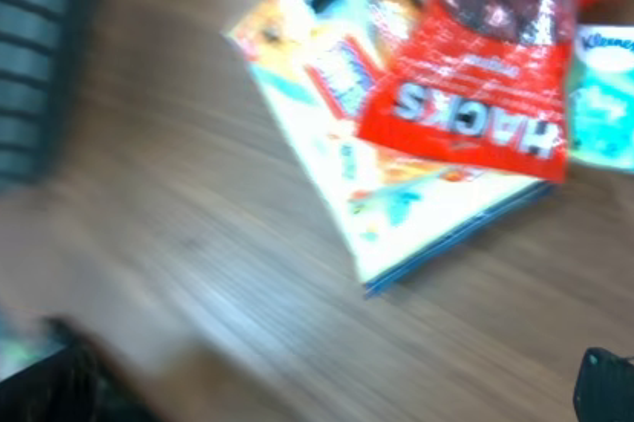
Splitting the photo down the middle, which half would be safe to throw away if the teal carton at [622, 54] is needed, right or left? Left.
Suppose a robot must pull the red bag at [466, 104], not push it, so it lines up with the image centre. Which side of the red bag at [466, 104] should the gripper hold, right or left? Left.
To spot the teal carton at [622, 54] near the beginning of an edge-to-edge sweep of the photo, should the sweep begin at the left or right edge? Right.
